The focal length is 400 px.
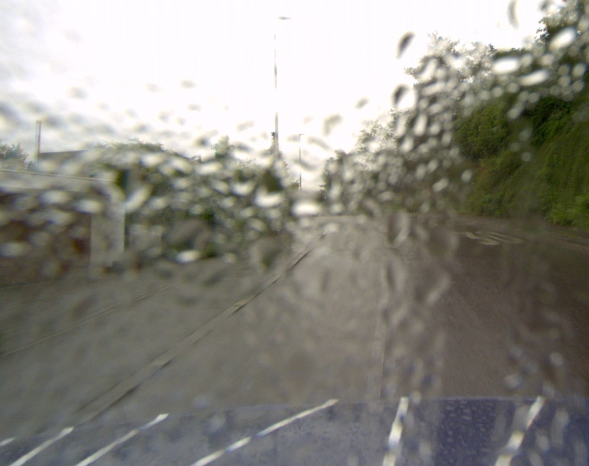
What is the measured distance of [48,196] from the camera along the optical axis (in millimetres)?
14044

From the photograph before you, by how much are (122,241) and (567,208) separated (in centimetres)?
1530

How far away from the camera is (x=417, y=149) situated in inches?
1535

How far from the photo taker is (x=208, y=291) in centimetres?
777

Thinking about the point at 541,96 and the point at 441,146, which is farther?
the point at 441,146

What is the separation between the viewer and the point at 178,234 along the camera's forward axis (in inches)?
581

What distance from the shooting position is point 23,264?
13765 mm

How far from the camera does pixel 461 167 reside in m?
28.0

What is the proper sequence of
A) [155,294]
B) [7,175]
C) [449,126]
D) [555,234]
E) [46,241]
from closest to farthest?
[155,294]
[555,234]
[7,175]
[46,241]
[449,126]

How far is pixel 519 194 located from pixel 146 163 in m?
20.3

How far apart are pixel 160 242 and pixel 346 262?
8.90 metres

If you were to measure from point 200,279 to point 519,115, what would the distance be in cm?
2002

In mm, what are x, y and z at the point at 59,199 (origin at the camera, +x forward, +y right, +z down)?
(14550, -6682, -1116)

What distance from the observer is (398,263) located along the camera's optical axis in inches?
365

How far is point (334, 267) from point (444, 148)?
2680 centimetres

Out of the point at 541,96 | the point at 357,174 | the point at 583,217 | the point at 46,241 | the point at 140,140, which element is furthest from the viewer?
the point at 357,174

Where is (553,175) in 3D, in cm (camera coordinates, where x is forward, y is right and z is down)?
(1434, 1056, -225)

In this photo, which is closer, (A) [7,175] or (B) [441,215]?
(A) [7,175]

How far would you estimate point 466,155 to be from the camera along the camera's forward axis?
26.8 m

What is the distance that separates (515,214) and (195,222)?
13.6 meters

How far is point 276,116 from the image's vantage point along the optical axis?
49.3ft

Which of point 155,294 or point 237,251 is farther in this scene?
point 237,251

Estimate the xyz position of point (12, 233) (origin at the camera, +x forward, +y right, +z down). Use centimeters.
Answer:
(1352, -723, -9)
